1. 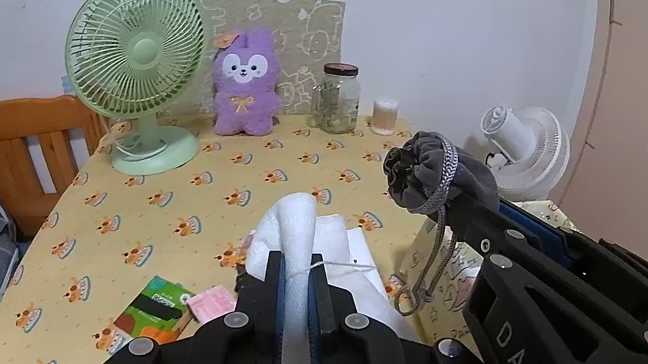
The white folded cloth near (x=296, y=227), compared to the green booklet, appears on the right side in the image.
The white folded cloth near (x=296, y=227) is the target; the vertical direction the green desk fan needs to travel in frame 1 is down.
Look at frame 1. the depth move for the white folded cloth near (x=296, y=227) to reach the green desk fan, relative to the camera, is farther
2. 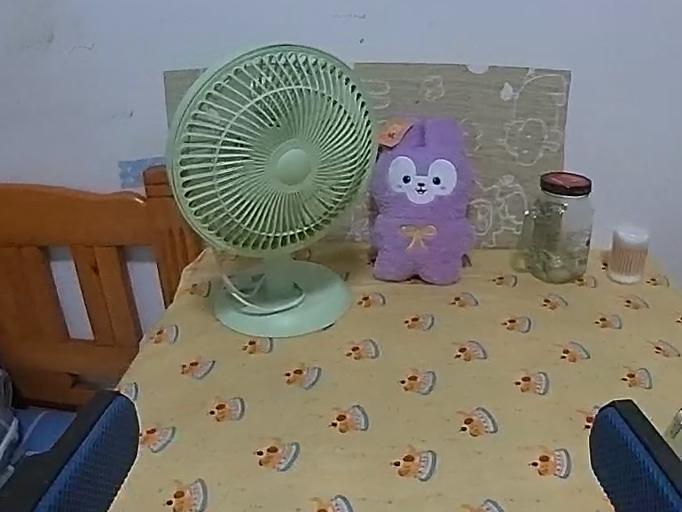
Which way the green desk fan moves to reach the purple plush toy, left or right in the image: right.
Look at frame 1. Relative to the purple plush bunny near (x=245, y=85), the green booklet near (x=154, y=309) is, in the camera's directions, 3.4 cm to the left, 30.3 cm down and 33.1 cm back.
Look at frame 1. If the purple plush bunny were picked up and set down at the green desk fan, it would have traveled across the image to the left.
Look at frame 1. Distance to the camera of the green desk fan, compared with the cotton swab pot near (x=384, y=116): closer.
